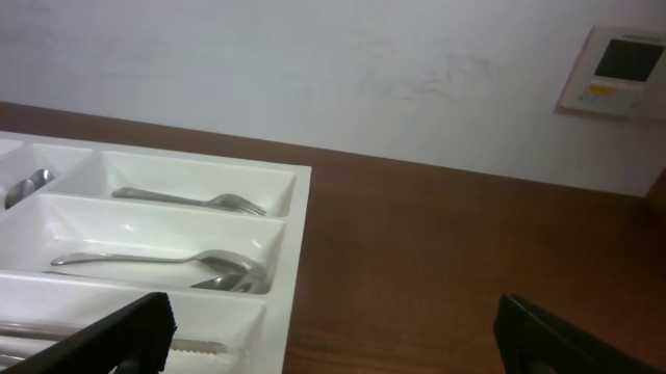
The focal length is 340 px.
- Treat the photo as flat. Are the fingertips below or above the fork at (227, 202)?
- below
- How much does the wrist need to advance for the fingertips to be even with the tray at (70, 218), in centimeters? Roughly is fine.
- around 21cm
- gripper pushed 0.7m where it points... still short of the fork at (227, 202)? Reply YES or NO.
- NO
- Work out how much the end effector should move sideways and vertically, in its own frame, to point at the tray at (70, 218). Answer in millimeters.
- 259mm to the left; 96mm down
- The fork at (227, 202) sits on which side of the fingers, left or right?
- left
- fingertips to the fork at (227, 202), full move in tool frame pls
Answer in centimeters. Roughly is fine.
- 13cm to the left; 12cm down; 30cm forward
